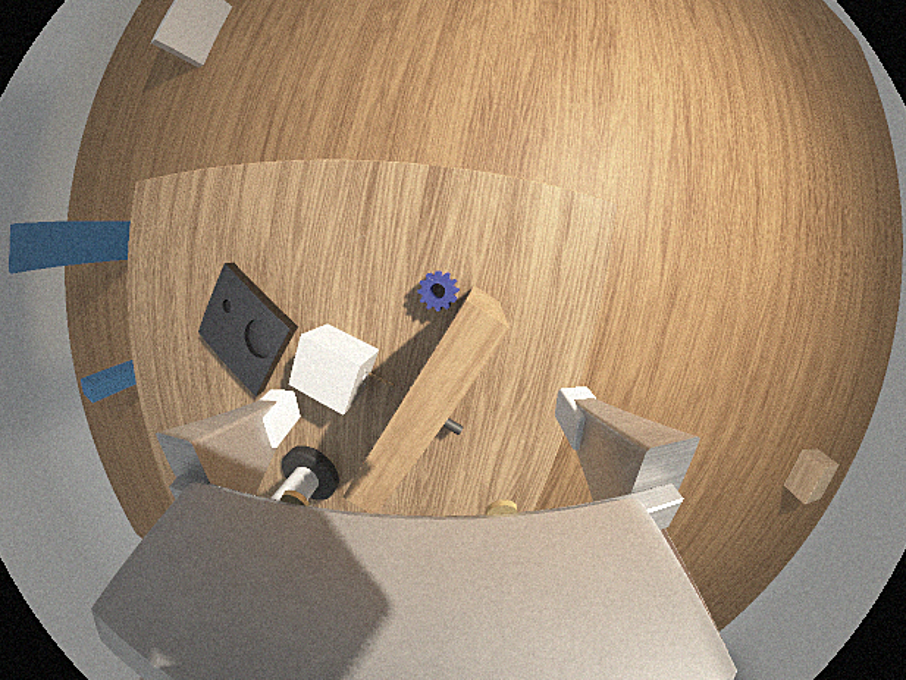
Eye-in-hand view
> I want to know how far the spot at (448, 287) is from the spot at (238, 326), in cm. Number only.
28.4
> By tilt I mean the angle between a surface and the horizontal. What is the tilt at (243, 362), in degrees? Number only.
0
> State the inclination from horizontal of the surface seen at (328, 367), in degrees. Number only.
0
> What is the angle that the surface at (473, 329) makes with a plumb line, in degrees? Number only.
90
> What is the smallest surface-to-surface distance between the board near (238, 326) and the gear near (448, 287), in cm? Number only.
16.4
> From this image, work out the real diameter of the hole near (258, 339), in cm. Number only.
5.1
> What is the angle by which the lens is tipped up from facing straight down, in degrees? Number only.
15
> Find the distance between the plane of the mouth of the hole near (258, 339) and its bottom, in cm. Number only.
0.9
